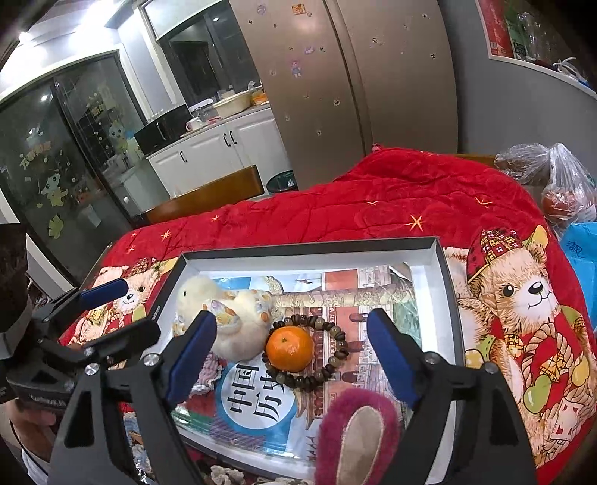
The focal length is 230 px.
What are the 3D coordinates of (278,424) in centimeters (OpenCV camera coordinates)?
(-1.1, 14.0, 14.4)

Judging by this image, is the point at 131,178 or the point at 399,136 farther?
the point at 131,178

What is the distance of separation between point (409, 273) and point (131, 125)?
246.4 centimetres

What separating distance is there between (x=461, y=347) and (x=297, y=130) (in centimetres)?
109.9

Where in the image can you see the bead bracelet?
[337, 332]

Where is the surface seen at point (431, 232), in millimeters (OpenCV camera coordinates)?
(164, -21, 234)

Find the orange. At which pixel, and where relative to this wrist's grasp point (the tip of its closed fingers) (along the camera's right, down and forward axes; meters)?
(290, 349), offset (-0.002, 0.039, 0.035)

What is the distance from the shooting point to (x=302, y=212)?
1.115 feet

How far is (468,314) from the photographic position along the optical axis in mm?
159

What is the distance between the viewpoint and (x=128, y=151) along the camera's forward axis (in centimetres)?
159.8

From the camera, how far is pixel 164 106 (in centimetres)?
163.5

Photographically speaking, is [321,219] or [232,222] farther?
[232,222]

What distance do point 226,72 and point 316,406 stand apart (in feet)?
7.201

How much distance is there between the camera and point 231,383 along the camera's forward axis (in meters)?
0.182

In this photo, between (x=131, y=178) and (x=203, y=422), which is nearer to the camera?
(x=203, y=422)

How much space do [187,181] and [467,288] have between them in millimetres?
2060

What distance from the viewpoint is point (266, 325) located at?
189mm

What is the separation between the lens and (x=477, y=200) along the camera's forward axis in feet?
0.761

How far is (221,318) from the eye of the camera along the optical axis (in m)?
0.165
